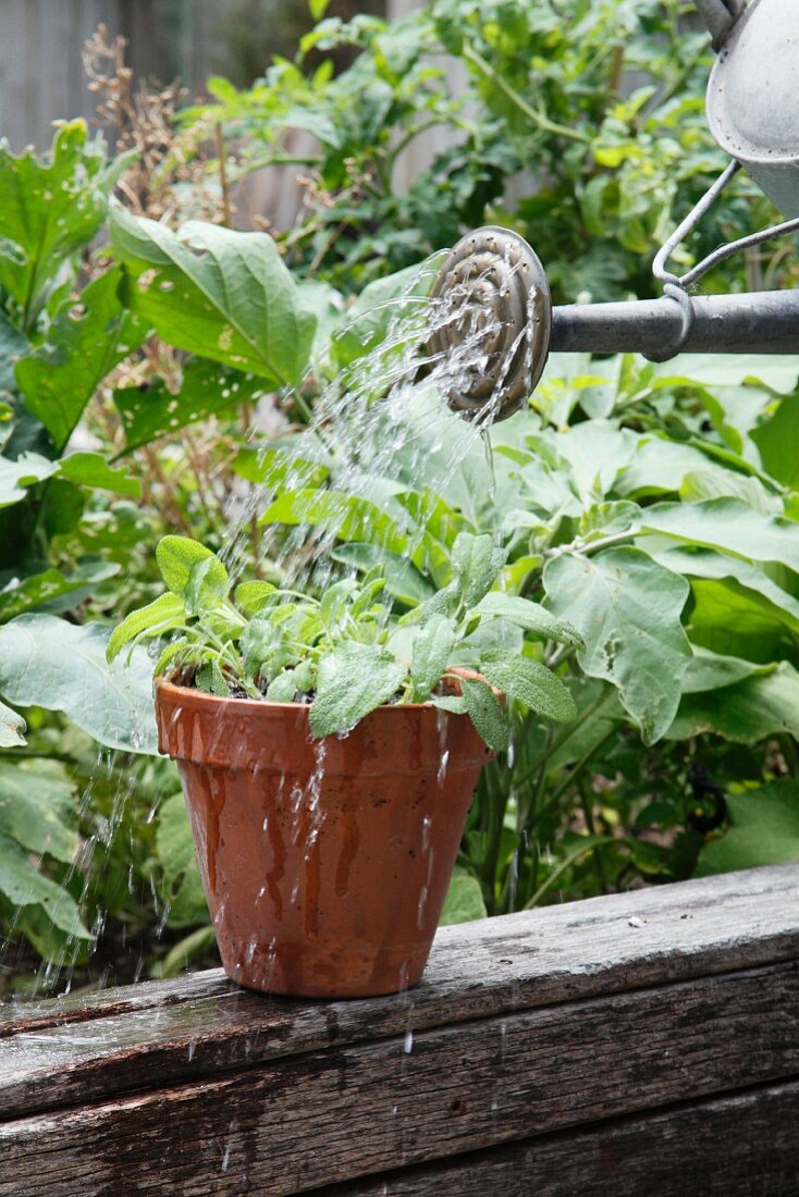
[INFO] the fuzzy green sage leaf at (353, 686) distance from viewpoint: 88.6 centimeters.
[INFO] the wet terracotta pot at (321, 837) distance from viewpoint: 90.6 centimeters.
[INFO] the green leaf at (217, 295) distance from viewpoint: 126.1 centimeters.
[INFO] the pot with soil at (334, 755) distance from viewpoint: 89.4 centimeters.
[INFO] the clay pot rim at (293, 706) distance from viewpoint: 89.6 centimeters.
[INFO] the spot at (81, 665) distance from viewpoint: 105.6 centimeters.
